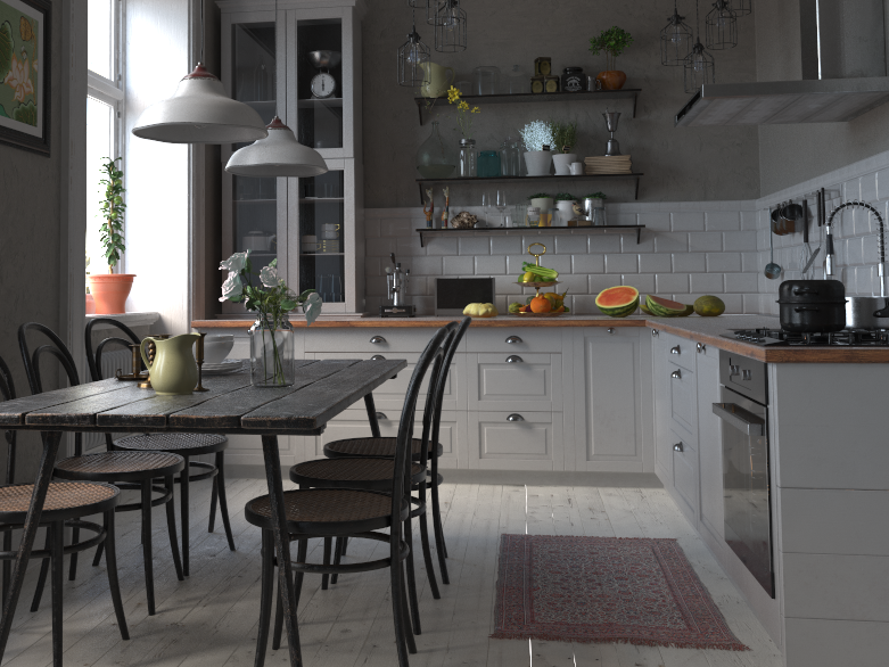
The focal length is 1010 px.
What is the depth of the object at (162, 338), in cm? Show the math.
Endpoints: (162, 334), (160, 392)
Actual size ≈ 17.3 cm
Size in pixels = √((162 − 160)² + (392 − 334)²) = 58 px
Distance = focal length × actual size ÷ size in pixels = 1010 × 17.3 ÷ 58 = 301.3 cm
